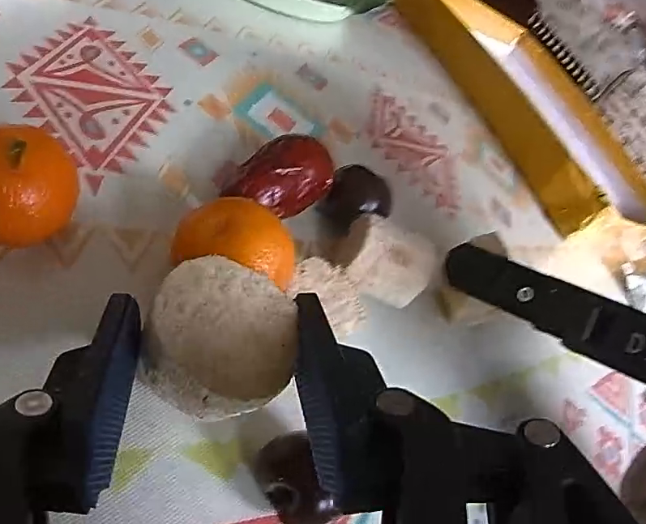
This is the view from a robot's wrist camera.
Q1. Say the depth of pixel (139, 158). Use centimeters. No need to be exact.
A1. About 17 cm

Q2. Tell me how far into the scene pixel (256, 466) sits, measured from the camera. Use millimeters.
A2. About 135 mm

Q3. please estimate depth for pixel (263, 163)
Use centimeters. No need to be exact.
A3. About 17 cm

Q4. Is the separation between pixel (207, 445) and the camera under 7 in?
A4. Yes

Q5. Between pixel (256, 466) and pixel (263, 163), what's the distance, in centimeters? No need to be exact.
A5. About 10 cm

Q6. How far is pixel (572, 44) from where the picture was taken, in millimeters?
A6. About 1314 mm

